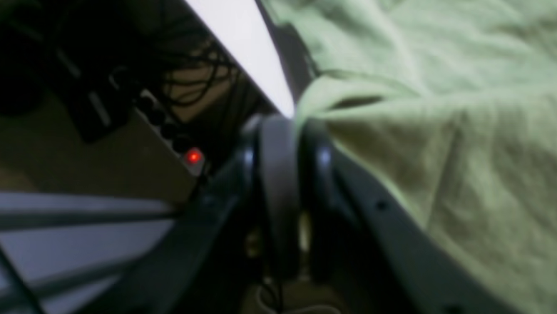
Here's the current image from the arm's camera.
- farther item, the point at x=151, y=302 vs the point at x=235, y=200: the point at x=235, y=200
- farther item, the point at x=187, y=235 vs the point at x=475, y=305: the point at x=187, y=235
- the point at x=187, y=235 ↔ the point at x=172, y=253 distance: 0.006 meters
- the point at x=151, y=302 → the point at x=384, y=225 length: 0.044 meters
- estimated depth of the point at x=384, y=225: 0.075 meters
